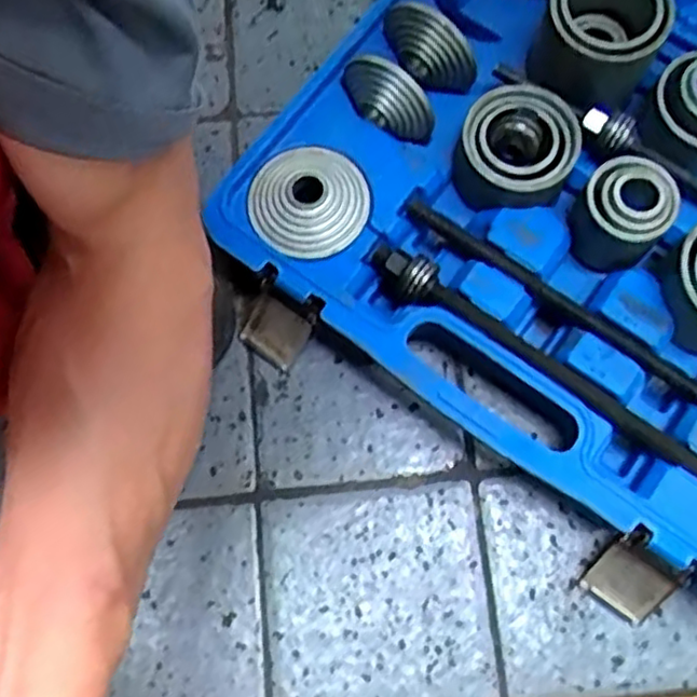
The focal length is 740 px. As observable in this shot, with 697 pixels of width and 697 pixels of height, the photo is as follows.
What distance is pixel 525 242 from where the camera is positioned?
535mm

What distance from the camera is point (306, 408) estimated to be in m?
0.548

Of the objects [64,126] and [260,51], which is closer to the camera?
[64,126]

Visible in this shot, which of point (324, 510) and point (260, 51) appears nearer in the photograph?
point (324, 510)

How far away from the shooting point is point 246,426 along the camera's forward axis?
543 millimetres

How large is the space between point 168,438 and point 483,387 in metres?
0.284

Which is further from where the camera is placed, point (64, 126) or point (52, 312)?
point (52, 312)

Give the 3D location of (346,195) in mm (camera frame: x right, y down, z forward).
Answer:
(-1, -109, 527)

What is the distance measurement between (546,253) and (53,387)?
358mm

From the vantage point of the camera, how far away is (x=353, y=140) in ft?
1.823

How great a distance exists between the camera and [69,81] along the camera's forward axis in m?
0.249

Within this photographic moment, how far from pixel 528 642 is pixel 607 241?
0.923 ft

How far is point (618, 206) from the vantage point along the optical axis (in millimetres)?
498

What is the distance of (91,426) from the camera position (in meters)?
0.314

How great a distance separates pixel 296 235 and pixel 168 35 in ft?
0.827

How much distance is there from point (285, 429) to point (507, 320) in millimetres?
180

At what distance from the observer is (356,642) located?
497 millimetres

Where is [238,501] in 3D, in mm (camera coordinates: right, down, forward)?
(-78, 109, 524)

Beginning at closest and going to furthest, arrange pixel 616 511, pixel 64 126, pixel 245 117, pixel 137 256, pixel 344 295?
pixel 64 126 < pixel 137 256 < pixel 616 511 < pixel 344 295 < pixel 245 117

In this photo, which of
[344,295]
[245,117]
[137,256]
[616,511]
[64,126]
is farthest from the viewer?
[245,117]

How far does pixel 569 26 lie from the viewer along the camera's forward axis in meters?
0.514

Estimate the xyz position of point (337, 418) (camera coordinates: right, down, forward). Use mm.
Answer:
(-8, 51, 543)

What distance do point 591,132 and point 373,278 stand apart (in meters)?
0.192
